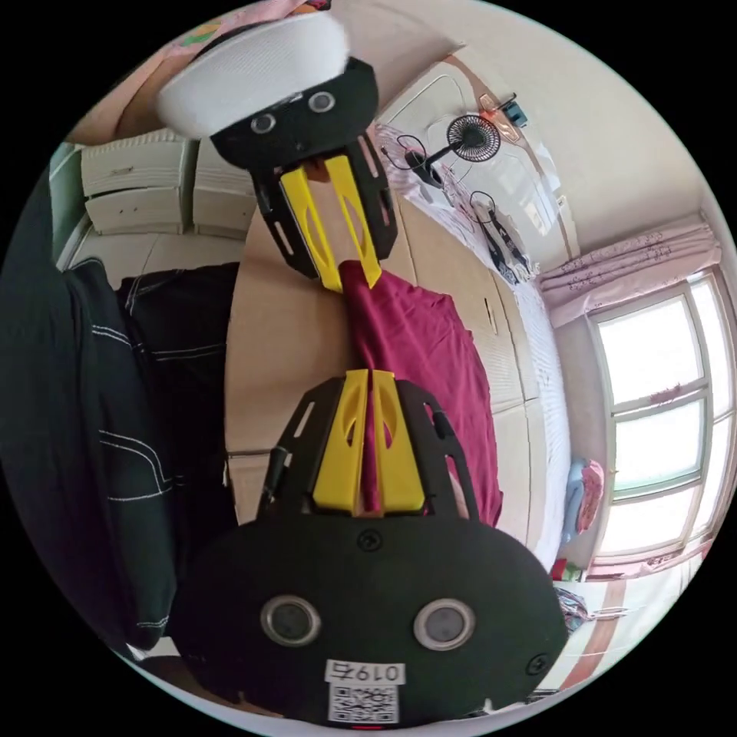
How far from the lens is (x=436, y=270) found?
1.853ft

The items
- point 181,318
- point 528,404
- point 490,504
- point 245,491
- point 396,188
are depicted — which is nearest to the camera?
point 245,491

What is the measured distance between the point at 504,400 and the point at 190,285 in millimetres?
913

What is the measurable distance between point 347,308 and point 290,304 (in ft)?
0.303

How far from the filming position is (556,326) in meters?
2.280

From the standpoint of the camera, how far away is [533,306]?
1.650 meters

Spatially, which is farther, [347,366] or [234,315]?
[347,366]

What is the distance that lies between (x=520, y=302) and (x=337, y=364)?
5.464 feet

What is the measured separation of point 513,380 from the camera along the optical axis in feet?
2.563

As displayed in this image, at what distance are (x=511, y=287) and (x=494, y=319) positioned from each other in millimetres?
805

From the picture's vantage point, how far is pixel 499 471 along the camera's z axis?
1.824 ft

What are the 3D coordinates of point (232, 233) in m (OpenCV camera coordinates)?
(-0.897, -0.908, 1.072)

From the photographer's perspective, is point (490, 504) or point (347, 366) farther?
point (490, 504)

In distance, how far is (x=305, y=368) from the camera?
0.278 metres

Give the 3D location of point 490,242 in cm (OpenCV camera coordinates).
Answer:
(81.6, -85.9, 114.9)

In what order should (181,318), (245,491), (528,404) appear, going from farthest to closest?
(528,404) → (181,318) → (245,491)

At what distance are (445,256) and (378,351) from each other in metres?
0.538

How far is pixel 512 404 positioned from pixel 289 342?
2.668 feet

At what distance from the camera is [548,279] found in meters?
2.258

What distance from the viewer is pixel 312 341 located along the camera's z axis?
0.292m

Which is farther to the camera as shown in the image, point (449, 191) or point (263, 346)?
point (449, 191)

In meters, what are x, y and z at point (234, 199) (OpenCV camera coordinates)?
(-0.741, -0.950, 0.818)

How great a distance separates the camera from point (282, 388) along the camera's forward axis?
0.835 feet
